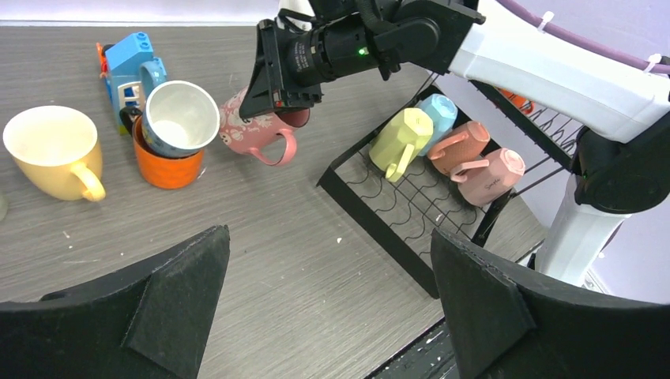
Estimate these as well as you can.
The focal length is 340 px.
To give the yellow cup at [50, 134] more sideways clearance from the orange cup at [171, 174], which way should the yellow cup at [50, 134] be slid in the image, left or right? left
Which direction should the orange cup at [171, 174] be nudged, right or left, to bring it sideways toward the yellow cup at [50, 134] in the picture? left
Would pulling the blue cup at [180, 118] to the left bring it closer to the centre of the photo? no
In a left-right flipped copy of this image, is the blue cup at [180, 118] to the left or right of the gripper? right
